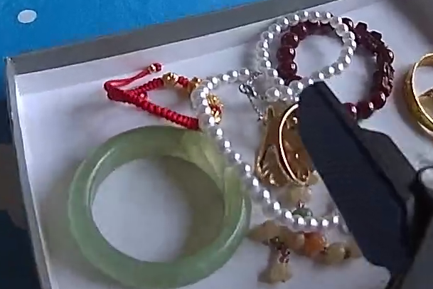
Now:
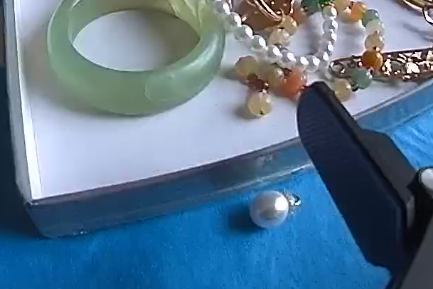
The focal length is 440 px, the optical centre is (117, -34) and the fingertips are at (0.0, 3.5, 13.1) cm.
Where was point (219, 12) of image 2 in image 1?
[242, 176]
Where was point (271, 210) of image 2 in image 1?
out of view
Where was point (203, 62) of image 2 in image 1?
[230, 243]
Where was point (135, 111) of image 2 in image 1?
[163, 287]
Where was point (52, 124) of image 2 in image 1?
out of view
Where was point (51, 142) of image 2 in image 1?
out of view
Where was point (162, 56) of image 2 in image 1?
[185, 220]
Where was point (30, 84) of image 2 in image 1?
[54, 258]
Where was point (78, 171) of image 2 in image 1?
out of view
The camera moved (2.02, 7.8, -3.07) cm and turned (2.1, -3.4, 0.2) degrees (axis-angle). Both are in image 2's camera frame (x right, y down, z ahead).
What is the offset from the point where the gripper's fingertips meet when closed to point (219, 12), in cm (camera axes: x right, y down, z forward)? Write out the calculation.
Same point in image 1: (242, 176)
Lens distortion: too large to triangulate
Depth by eye ≈ 18.4 cm
Right of the camera = (x - centre x) * depth / focal length = (219 - 117) * 18.4 / 440 = 4.3 cm
Down from the camera = (y - centre y) * depth / focal length = (12 - (-34)) * 18.4 / 440 = 1.9 cm
From the fingertips = (right, down, depth) - fingertips = (4.3, 1.9, 18.4) - (0.0, 3.5, 13.1) = (4.3, -1.6, 5.3) cm
Would closing now pinch that exact spot? no
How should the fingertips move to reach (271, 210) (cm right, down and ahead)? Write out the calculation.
Same point in image 1: out of view, so can't triangulate
Depth by eye ≈ 12.4 cm
Right of the camera ≈ 5.1 cm
Down from the camera ≈ 8.1 cm
From the fingertips = (right, down, depth) - fingertips = (5.1, 8.1, 12.4) - (0.0, 3.5, 13.1) = (5.1, 4.6, -0.7) cm
Would closing now pinch that exact spot? no
